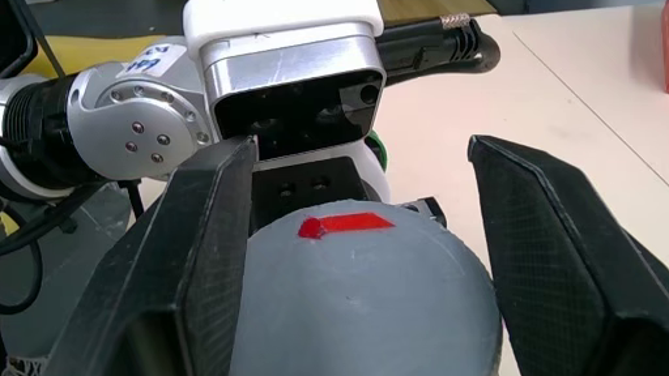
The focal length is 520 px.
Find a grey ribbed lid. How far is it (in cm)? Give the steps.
Position in the image: (361, 311)
Opposite edges: (238, 326), (501, 326)
Size in the image = 501 − 238 = 263 px
Physical size ≈ 4.2 cm
Depth = focal length × physical size / size in the image = 520 × 4.2 / 263 = 8.3 cm
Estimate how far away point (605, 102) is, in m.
0.48
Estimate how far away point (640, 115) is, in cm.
46.2
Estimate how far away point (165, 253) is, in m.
0.06
